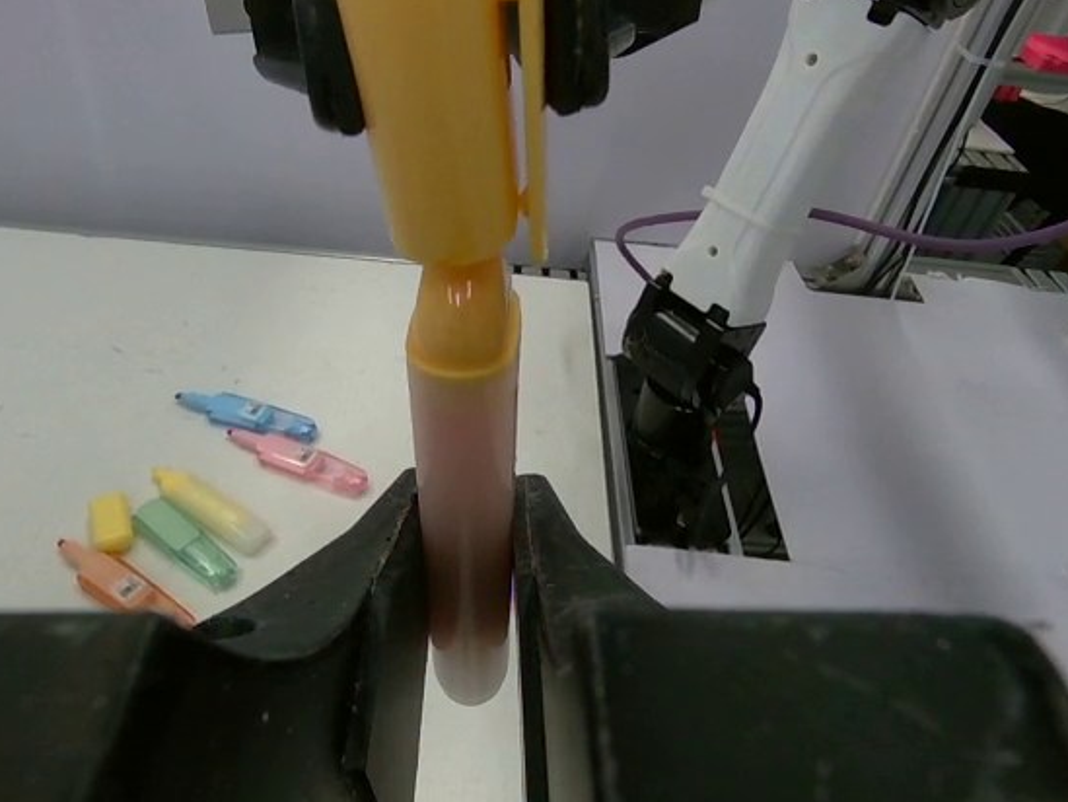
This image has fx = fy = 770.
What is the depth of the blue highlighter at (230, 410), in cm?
62.4
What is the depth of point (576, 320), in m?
0.730
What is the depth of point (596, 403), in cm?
64.9
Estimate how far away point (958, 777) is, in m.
0.031
